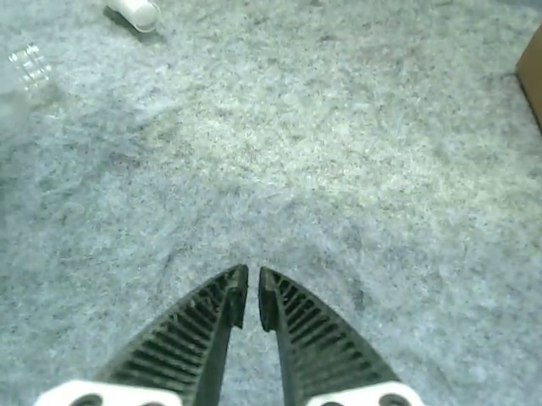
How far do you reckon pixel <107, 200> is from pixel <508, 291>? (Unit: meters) 0.184 meters
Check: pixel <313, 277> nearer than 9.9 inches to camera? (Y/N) Y
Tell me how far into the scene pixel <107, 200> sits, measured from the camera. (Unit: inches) 7.4 inches
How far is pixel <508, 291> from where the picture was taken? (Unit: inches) 6.2 inches
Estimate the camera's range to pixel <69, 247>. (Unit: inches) 7.1 inches
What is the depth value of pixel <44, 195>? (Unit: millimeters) 190 millimeters
